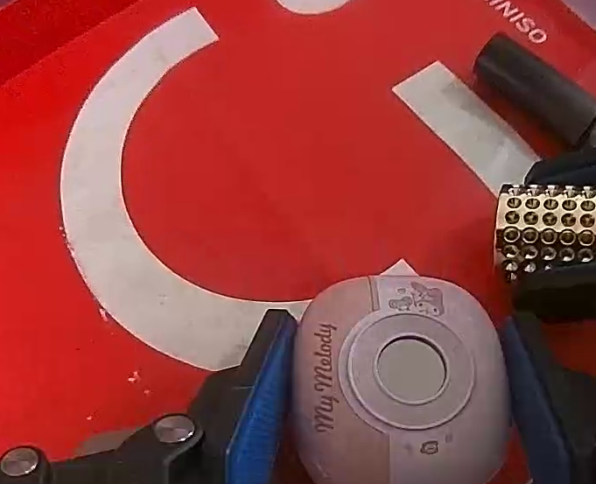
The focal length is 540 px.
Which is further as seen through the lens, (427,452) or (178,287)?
(178,287)

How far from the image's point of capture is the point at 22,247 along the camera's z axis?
15.0cm

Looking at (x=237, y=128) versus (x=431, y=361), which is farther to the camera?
(x=237, y=128)

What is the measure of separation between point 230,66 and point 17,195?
0.083m

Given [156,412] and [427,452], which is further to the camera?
[156,412]

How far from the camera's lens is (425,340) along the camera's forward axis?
104mm

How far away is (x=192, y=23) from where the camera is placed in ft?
0.601

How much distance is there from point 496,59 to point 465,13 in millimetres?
40

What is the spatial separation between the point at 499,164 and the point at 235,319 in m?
0.090

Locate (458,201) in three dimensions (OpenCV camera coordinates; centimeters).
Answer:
(4.6, -1.1, 15.1)

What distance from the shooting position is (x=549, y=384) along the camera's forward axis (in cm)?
8.5

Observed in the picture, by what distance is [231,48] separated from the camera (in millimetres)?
178

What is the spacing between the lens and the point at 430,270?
143 millimetres

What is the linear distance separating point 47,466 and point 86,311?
0.233 ft

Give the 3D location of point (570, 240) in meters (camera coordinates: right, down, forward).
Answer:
(0.065, 0.000, 0.118)

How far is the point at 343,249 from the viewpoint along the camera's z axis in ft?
0.481

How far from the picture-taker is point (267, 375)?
9.9 cm

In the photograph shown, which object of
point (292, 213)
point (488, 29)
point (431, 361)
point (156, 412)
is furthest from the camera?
point (488, 29)

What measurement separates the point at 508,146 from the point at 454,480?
0.105 metres

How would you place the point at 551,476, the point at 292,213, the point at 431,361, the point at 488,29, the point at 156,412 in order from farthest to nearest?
the point at 488,29 → the point at 292,213 → the point at 156,412 → the point at 431,361 → the point at 551,476

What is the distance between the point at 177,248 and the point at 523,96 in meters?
0.112

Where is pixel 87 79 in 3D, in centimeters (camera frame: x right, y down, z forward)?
(-7.6, -5.4, 17.4)

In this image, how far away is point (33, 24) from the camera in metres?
0.167
